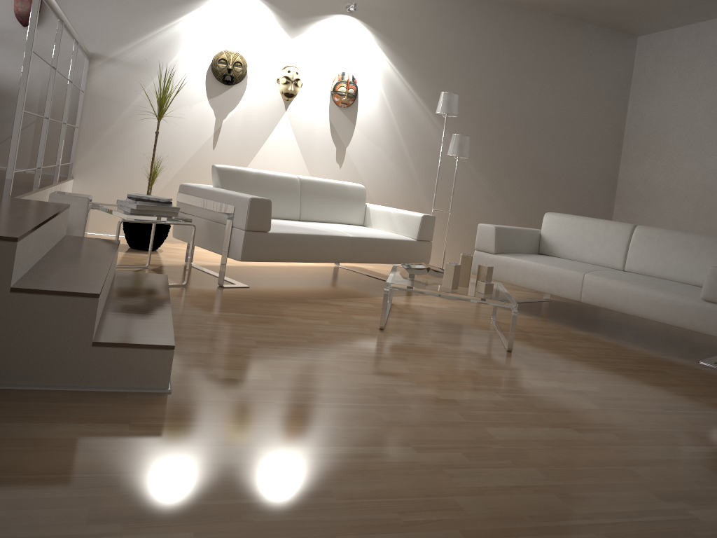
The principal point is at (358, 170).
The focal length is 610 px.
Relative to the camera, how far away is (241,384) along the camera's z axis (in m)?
2.16

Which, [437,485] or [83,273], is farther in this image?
[83,273]

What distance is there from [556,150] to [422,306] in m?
3.21

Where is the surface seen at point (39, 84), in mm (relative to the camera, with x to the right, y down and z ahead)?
(-2592, -702, 4983)

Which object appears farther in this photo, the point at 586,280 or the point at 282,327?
the point at 586,280

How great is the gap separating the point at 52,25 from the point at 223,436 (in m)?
4.34

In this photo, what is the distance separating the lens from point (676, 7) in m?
5.75

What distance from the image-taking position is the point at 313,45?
18.7 ft

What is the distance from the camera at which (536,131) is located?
6.48 metres

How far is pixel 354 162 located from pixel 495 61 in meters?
1.83

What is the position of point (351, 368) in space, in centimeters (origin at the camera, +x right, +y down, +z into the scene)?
(-3, 81, 252)

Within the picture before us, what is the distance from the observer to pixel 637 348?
3.73 m

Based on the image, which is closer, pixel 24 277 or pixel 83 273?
pixel 24 277

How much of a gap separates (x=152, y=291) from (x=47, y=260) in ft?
1.71

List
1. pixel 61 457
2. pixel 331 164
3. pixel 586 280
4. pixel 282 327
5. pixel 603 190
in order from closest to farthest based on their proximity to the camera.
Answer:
pixel 61 457 < pixel 282 327 < pixel 586 280 < pixel 331 164 < pixel 603 190

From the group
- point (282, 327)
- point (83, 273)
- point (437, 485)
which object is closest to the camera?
point (437, 485)

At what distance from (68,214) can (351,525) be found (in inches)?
93.5

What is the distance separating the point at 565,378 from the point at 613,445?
29.7 inches

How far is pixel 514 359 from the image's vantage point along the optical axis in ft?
10.0

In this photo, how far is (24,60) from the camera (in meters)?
2.90

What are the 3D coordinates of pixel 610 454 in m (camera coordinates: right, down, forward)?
(0.82, 0.93, 2.01)

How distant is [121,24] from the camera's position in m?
5.16

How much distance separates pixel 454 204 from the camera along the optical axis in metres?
6.20
